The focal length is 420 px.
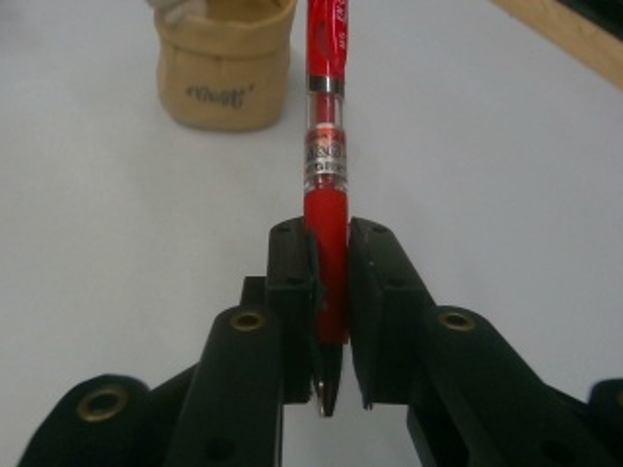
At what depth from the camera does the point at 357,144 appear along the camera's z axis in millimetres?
278

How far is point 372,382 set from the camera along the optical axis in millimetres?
79

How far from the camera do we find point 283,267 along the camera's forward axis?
8.4 cm

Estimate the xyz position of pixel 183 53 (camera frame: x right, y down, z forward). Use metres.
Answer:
(-0.067, -0.095, 0.218)

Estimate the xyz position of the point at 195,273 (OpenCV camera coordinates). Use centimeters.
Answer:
(-6.1, 2.1, 22.0)

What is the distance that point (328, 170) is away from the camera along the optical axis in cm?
10.4

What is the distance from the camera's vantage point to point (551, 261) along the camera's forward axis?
25.1 cm

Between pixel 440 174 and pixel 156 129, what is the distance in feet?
0.602

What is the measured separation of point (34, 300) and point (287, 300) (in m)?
0.183

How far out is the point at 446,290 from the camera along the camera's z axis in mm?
233

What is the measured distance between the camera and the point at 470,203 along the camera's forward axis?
265 mm

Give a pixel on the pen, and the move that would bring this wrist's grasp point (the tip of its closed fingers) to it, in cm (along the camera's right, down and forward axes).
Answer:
[326,146], offset (0.2, -2.8, -0.6)

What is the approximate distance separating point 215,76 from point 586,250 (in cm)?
23.7

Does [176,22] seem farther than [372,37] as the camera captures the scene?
No

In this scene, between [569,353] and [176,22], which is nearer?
[176,22]

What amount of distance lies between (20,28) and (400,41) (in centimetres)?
28.8

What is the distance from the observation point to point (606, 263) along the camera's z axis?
0.255 m
